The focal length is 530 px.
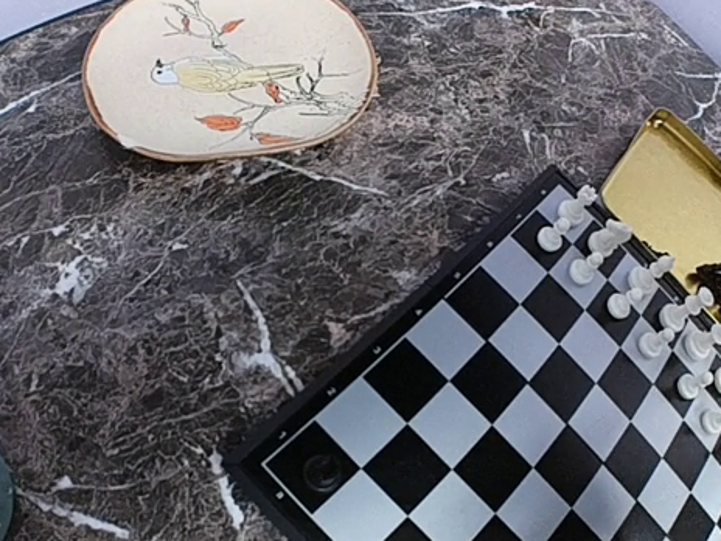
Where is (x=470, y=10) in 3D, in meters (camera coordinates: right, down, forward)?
(0.103, -0.239, 0.446)

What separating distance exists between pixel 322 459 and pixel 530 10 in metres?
0.458

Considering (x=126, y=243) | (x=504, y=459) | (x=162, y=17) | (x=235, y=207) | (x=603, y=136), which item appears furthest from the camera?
(x=603, y=136)

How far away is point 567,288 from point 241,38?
0.920 ft

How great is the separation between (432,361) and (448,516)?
0.078 meters

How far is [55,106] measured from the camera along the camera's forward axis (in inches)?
12.54

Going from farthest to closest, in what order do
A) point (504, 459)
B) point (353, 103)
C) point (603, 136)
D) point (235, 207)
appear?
point (603, 136) > point (353, 103) > point (235, 207) > point (504, 459)

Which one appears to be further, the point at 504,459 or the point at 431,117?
the point at 431,117

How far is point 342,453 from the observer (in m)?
0.236

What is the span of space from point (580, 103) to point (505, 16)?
4.54 inches

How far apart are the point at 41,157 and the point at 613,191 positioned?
0.401m

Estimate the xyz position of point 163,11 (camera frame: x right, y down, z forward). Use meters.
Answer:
(-0.145, -0.200, 0.356)

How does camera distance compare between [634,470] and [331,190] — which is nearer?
[634,470]

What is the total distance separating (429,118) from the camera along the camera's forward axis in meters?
0.367

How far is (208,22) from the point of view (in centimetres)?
36.3

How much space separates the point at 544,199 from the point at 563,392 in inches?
4.96

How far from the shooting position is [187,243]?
0.289m

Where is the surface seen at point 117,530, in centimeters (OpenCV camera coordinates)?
(-11.4, 12.3, 21.3)

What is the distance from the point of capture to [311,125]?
0.325m

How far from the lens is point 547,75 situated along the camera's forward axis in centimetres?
42.2

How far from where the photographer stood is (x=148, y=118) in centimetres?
30.7

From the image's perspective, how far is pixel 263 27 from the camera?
36.9 centimetres
